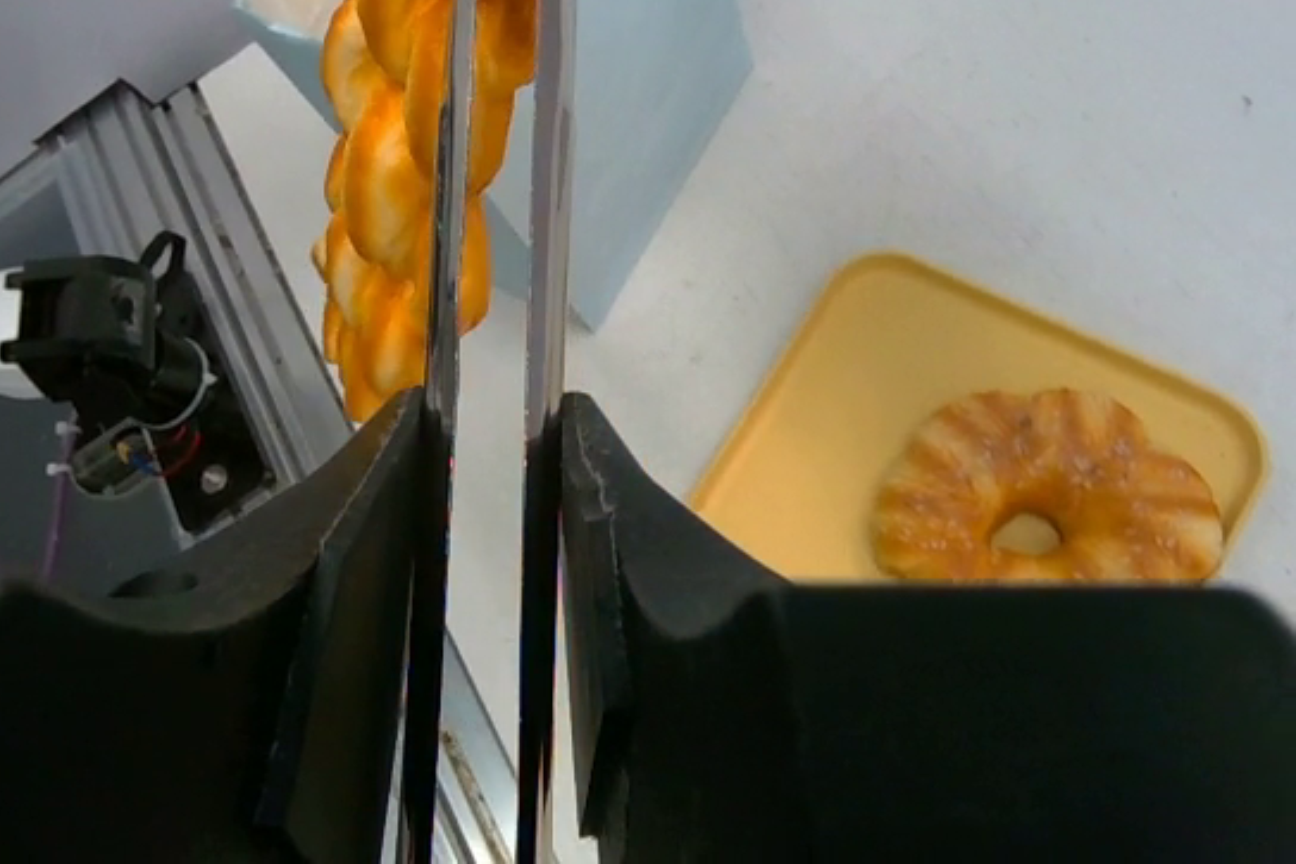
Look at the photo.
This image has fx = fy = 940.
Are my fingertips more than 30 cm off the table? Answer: yes
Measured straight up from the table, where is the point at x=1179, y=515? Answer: 4.0 cm
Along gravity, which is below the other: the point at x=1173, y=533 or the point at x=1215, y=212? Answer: the point at x=1215, y=212
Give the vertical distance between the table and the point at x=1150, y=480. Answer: 4.0 cm
